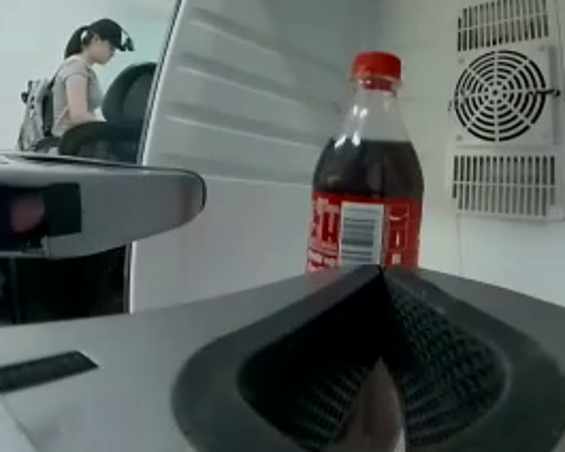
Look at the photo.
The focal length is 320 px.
1. farther from camera: the point at (442, 86) than the point at (557, 1)? Reply YES or NO.
YES
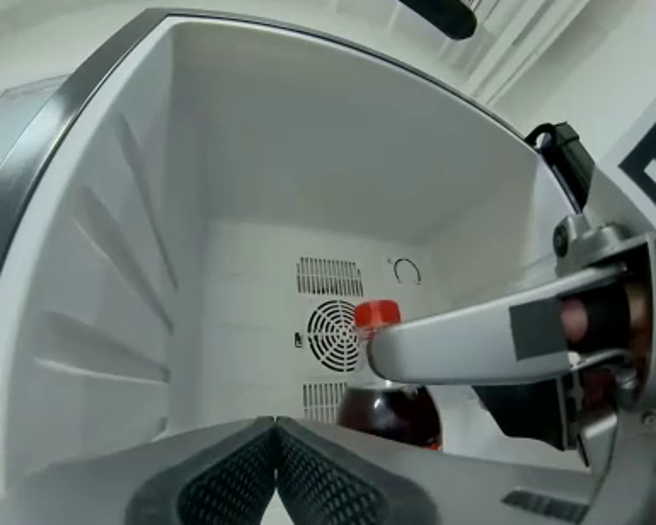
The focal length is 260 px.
2. farther from camera: the point at (149, 278) than the point at (258, 495)? Reply YES or NO.
YES
